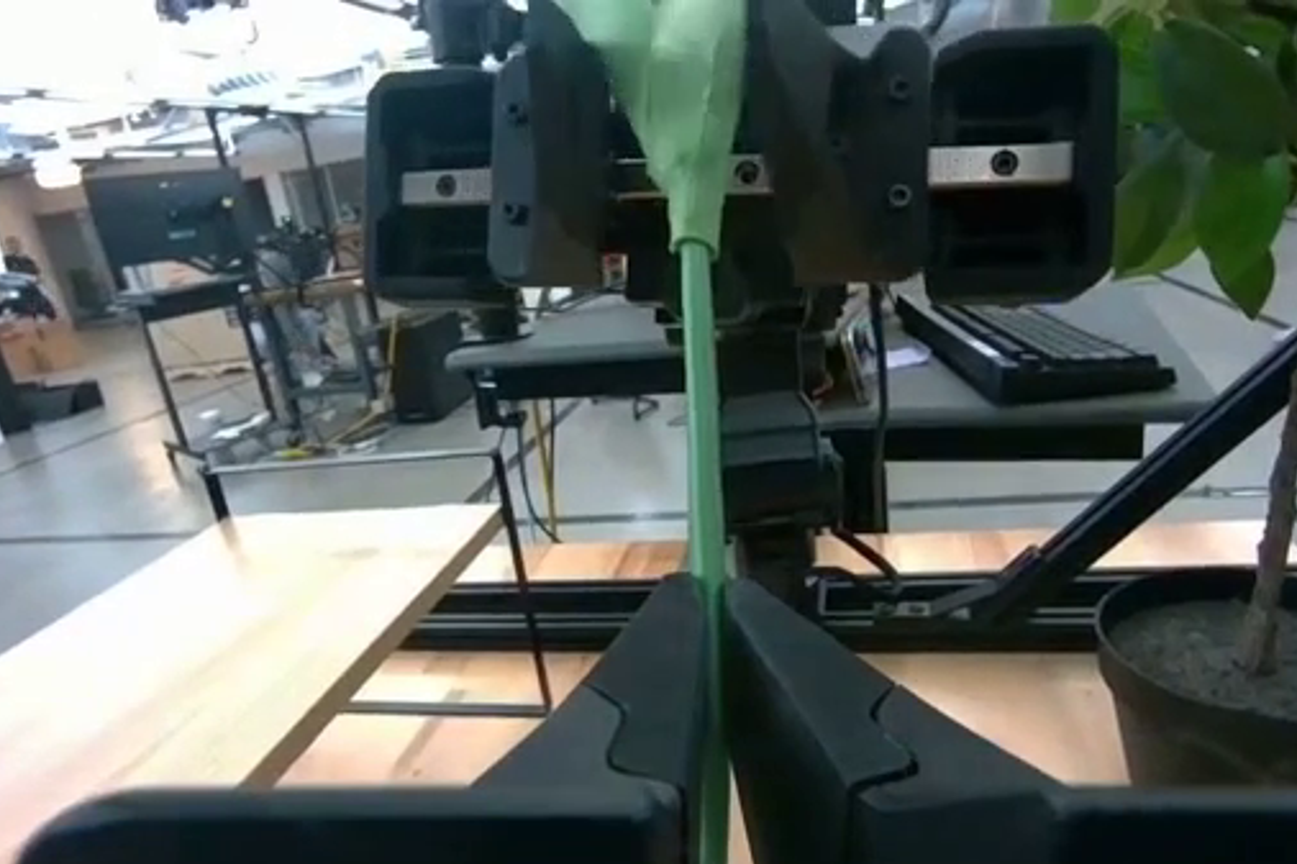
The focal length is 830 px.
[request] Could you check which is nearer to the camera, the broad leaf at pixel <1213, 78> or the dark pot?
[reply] broad leaf
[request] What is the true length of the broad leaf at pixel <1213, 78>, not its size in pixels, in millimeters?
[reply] 46
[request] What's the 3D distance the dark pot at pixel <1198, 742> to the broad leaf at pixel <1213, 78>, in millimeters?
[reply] 242
